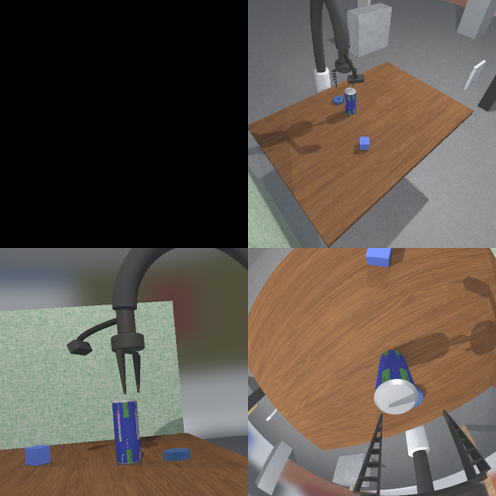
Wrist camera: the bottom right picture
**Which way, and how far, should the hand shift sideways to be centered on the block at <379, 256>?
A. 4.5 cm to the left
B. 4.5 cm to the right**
A.

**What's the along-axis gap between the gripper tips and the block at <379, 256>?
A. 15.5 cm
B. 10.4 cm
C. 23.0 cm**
B.

